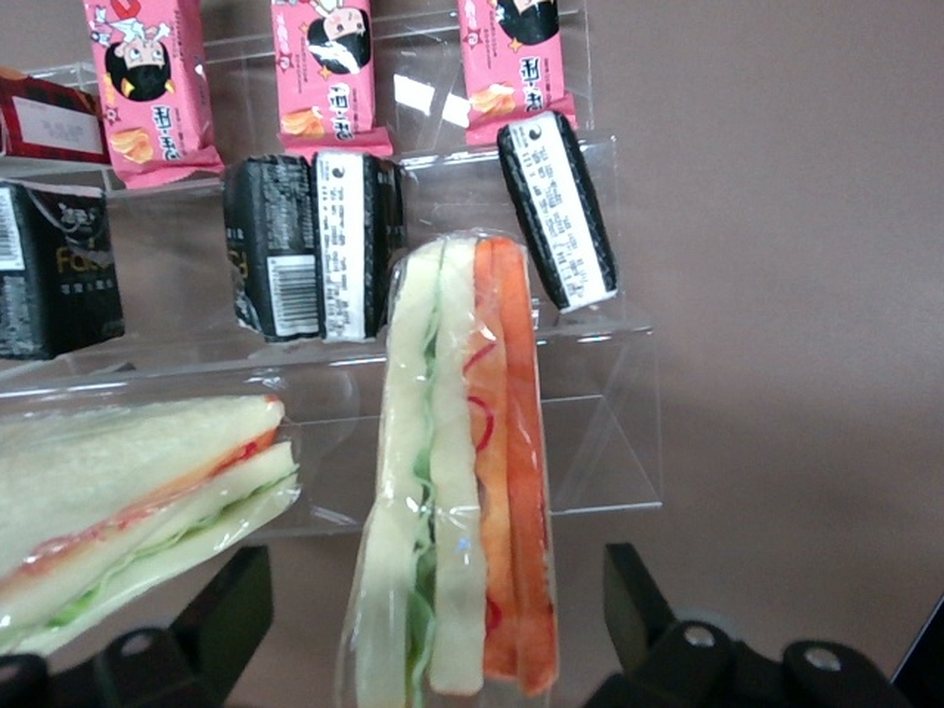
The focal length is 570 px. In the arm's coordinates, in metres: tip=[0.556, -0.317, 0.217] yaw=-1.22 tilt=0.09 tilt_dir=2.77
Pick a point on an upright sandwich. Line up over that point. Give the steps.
Upright sandwich: pixel (457, 487)
Spot straight below the gripper: (442, 549)
Gap right in the image ≈ 0.004 m
Gap up in the image ≈ 0.017 m
Image right, in the arm's axes = (cos(yaw), sin(yaw)) = (cos(-1.22), sin(-1.22)) = (0.344, -0.939)
Image up, in the arm's axes = (-sin(yaw), cos(yaw)) = (0.939, 0.344)
Move = gap right * image right + gap up * image up = 0.004 * (0.344, -0.939) + 0.017 * (0.939, 0.344) = (0.017, 0.002) m
New position = tip + move = (0.556, -0.317) + (0.017, 0.002) = (0.573, -0.315) m
Length of the move = sqrt(0.017^2 + 0.002^2) = 0.017 m
Lined up to begin with (within 0.02 m)? 0.017 < 0.02, so yes
